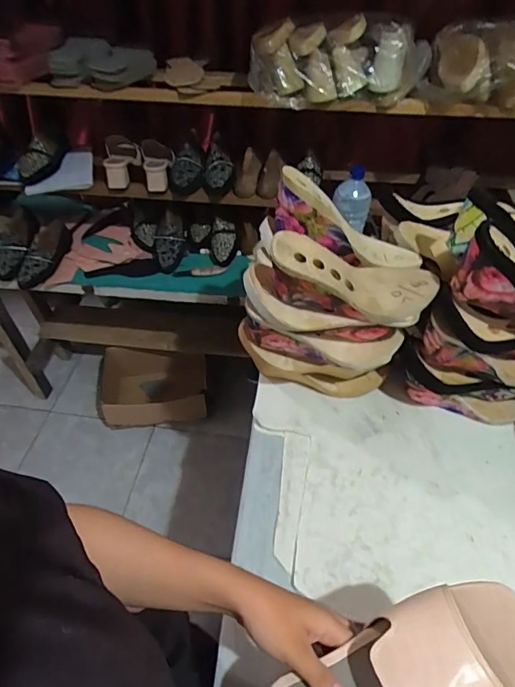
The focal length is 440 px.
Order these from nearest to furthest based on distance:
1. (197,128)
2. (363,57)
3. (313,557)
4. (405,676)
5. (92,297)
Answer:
(405,676)
(313,557)
(363,57)
(197,128)
(92,297)

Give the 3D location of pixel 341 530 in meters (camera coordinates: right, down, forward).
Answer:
(0.116, 0.259, 0.604)

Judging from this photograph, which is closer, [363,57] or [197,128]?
[363,57]

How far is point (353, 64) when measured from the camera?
2.790ft

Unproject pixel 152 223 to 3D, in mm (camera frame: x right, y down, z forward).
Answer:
(-291, -334, 1211)

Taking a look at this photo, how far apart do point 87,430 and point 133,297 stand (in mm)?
612

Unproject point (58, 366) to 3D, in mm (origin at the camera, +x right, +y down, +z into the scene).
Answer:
(-771, 90, 1685)

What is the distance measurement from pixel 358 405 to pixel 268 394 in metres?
0.155

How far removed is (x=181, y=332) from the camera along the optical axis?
5.057 feet

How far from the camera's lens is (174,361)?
163.8 cm

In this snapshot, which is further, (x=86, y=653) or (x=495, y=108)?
(x=495, y=108)

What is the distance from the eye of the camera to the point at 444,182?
3.566 ft

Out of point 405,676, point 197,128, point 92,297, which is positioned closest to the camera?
point 405,676

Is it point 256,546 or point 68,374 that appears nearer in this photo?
point 256,546

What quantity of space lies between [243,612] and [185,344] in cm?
120.9

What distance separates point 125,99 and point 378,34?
0.491 metres

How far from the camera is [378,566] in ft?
1.874

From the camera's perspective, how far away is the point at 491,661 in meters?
0.337

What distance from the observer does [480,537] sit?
59.9 centimetres

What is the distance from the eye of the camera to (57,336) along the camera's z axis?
1496 mm

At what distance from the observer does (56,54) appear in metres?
0.802

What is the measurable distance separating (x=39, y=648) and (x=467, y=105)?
100.1cm

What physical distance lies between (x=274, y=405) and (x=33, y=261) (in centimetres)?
76.6
